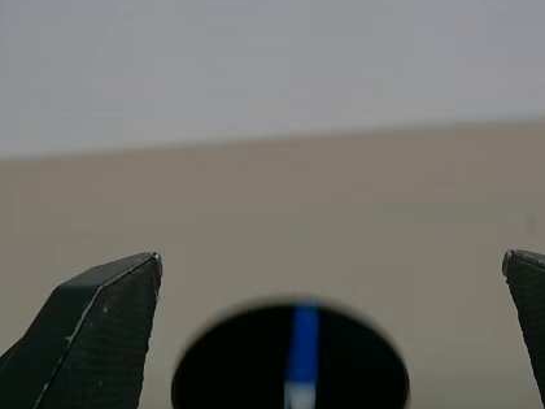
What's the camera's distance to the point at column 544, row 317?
8.6 cm.
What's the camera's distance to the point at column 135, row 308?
8.9 cm.
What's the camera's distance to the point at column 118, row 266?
9.3 cm.
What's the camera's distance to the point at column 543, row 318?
8.6 cm.
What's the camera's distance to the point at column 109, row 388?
7.5 cm.
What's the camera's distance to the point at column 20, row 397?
5.9 cm.
